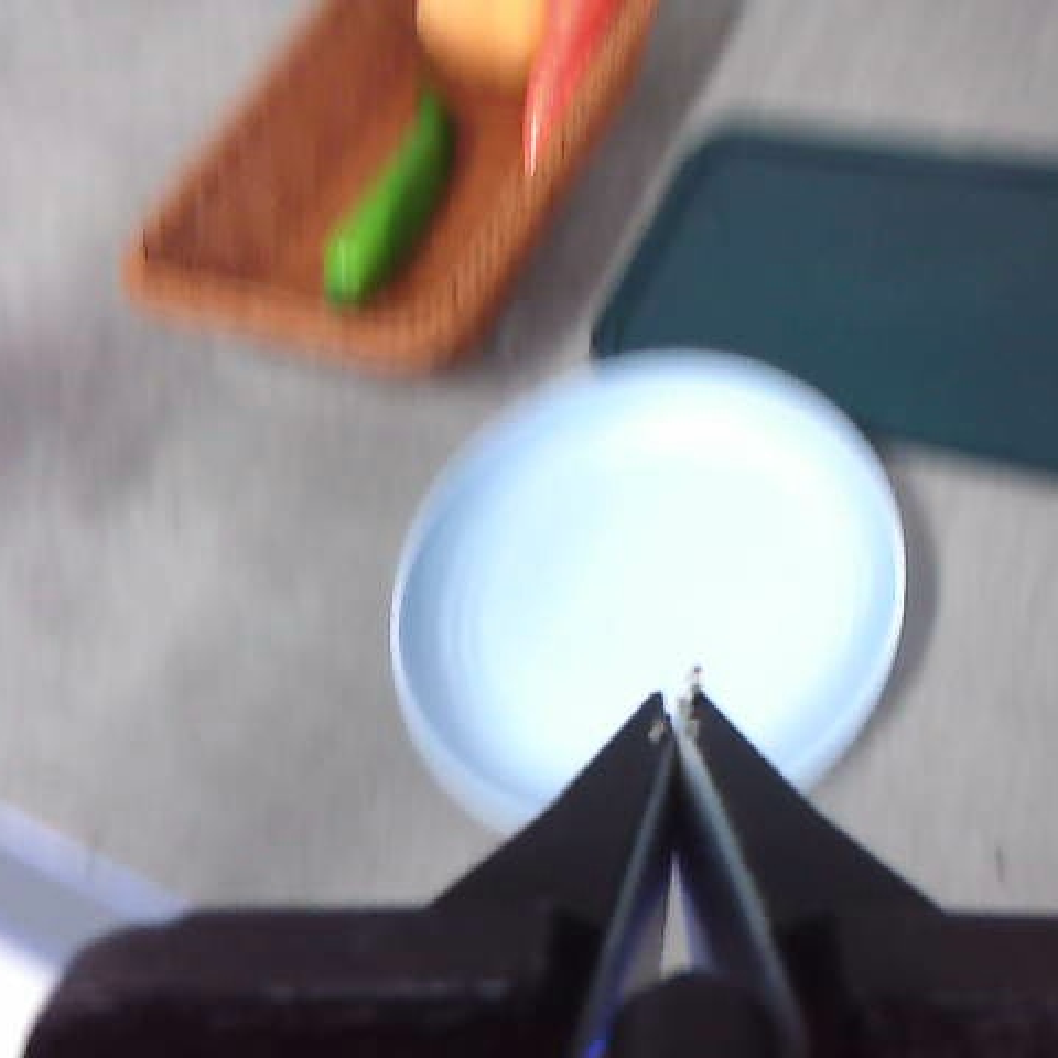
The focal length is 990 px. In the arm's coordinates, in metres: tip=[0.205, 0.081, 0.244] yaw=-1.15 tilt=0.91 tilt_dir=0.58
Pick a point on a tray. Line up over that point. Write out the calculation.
Tray: at (946, 298)
Spot straight below the gripper: (812, 977)
Gap right in the picture ≈ 0.073 m
Gap up in the picture ≈ 0.264 m
Picture right, in the arm's axes = (cos(yaw), sin(yaw)) = (cos(-1.15), sin(-1.15)) = (0.408, -0.913)
Picture up, in the arm's axes = (-sin(yaw), cos(yaw)) = (0.913, 0.408)
Move = gap right × picture right + gap up × picture up = 0.073 × (0.408, -0.913) + 0.264 × (0.913, 0.408) = (0.271, 0.041) m
Target = tip + move = (0.205, 0.081) + (0.271, 0.041) = (0.476, 0.122) m
Length of the move = √(0.271² + 0.041²) = 0.274 m
Lined up before the move (within 0.02 m)? 0.274 ≥ 0.02, so no
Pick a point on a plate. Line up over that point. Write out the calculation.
Plate: at (638, 552)
Spot straight below the gripper: (812, 977)
Gap right in the picture ≈ -0.062 m
Gap up in the picture ≈ 0.160 m
Picture right, in the arm's axes = (cos(yaw), sin(yaw)) = (cos(-1.15), sin(-1.15)) = (0.408, -0.913)
Picture up, in the arm's axes = (-sin(yaw), cos(yaw)) = (0.913, 0.408)
Move = gap right × picture right + gap up × picture up = -0.062 × (0.408, -0.913) + 0.160 × (0.913, 0.408) = (0.121, 0.122) m
Target = tip + move = (0.205, 0.081) + (0.121, 0.122) = (0.326, 0.203) m
Length of the move = √(0.121² + 0.122²) = 0.172 m
Lined up before the move (within 0.02 m)? 0.172 ≥ 0.02, so no
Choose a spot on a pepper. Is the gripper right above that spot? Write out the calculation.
Pepper: at (391, 199)
Spot straight below the gripper: (812, 977)
Gap right in the picture ≈ -0.180 m
Gap up in the picture ≈ 0.341 m
Picture right, in the arm's axes = (cos(yaw), sin(yaw)) = (cos(-1.15), sin(-1.15)) = (0.408, -0.913)
Picture up, in the arm's axes = (-sin(yaw), cos(yaw)) = (0.913, 0.408)
Move = gap right × picture right + gap up × picture up = -0.180 × (0.408, -0.913) + 0.341 × (0.913, 0.408) = (0.238, 0.303) m
Target = tip + move = (0.205, 0.081) + (0.238, 0.303) = (0.443, 0.384) m
Length of the move = √(0.238² + 0.303²) = 0.385 m
Lined up (within 0.02 m)? 0.385 ≥ 0.02, so no
